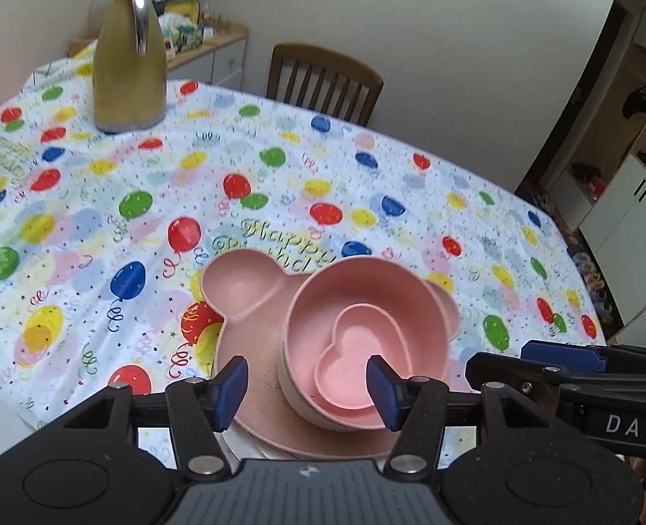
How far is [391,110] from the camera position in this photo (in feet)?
4.119

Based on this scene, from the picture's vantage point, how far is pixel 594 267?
1.999 meters

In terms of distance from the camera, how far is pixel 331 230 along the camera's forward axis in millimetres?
438

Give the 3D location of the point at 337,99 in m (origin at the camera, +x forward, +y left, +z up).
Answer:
(1.211, -0.058, 0.623)

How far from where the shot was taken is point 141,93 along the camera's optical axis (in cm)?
46.7

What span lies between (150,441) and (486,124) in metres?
1.451

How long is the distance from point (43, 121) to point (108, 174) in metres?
0.239

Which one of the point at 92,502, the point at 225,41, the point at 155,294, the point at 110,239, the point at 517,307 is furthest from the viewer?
the point at 225,41

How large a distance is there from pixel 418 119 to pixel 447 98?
0.150m

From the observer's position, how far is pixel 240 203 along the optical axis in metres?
0.430

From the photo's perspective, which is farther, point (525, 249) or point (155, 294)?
point (525, 249)

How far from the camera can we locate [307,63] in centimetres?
113.1

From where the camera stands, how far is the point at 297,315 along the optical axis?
0.223 metres

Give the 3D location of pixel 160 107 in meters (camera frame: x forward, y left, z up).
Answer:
(0.525, 0.286, 0.282)

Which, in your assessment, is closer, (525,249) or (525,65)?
(525,249)

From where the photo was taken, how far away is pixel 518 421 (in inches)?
2.97

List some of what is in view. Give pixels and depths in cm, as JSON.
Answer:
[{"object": "bear-shaped plate", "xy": [238, 292], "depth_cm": 29.0}, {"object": "desk", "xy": [81, 232], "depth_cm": 33.5}, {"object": "tall gold jug", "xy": [129, 71], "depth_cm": 42.3}, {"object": "round bowl", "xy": [408, 297], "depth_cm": 23.9}, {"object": "small heart-shaped bowl", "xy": [348, 375], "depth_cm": 23.4}]

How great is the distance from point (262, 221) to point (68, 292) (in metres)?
0.244
